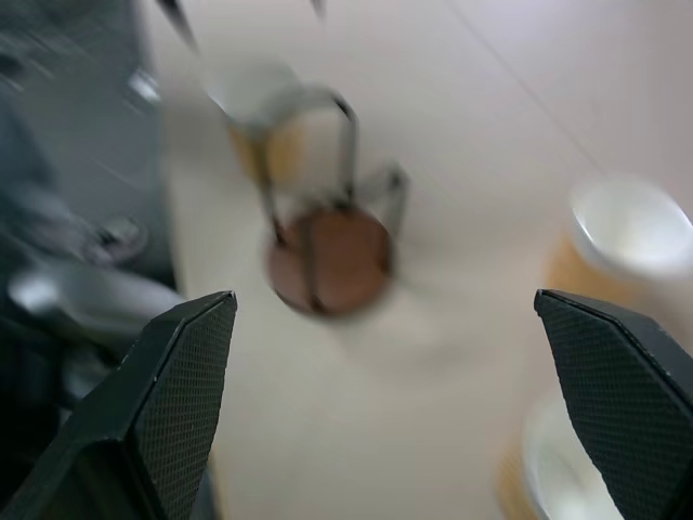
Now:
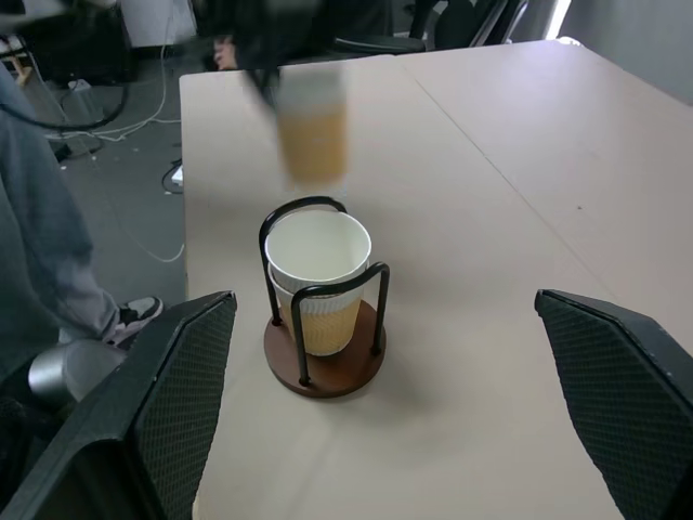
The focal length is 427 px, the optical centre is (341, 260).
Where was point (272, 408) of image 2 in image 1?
[279, 333]
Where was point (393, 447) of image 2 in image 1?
[408, 367]
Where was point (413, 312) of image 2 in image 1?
[421, 227]
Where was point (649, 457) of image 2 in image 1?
on the gripper
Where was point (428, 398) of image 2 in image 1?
[441, 316]
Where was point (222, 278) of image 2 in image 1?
[210, 196]
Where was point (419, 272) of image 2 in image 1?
[425, 184]
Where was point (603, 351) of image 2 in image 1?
on the gripper
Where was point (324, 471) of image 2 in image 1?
[339, 394]
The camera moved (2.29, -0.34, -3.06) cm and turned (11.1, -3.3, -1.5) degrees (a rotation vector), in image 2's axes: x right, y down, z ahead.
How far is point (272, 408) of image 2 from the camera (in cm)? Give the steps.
Same point in image 1: (279, 333)
Lens distortion: small
Without the rotation = (279, 333) rotated by (-11.1, 3.3, 1.5) degrees = (298, 420)
Shift in x = 298 - 272 = 26 px
Pixels from centre = 298 - 341 = -43 px
Depth = (focal length * move right - pixels from centre * move ahead) / shift = (427 * 2.29 - (-43) * (-3.06)) / 26 = (977.83 - 131.58) / 26 = 846.25 / 26 = 32.5 cm
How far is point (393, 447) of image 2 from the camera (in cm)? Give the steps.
Same point in image 1: (408, 367)
Lens distortion: small
Without the rotation = (408, 367) rotated by (-11.1, 3.3, 1.5) degrees = (435, 465)
Shift in x = 435 - 393 = 42 px
Pixels from centre = 435 - 341 = 94 px
Depth = (focal length * move right - pixels from centre * move ahead) / shift = (427 * 2.29 - 94 * (-3.06)) / 42 = (977.83 - (-287.64)) / 42 = 1265.47 / 42 = 30.1 cm
